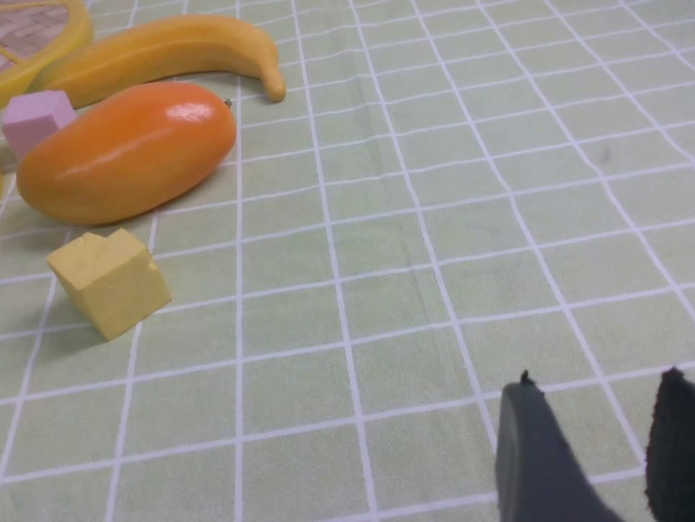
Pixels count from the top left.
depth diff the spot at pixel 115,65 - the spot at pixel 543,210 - 13.6 cm.
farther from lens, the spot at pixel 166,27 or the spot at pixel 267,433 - The spot at pixel 166,27.
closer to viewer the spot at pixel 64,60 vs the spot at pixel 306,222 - The spot at pixel 306,222.
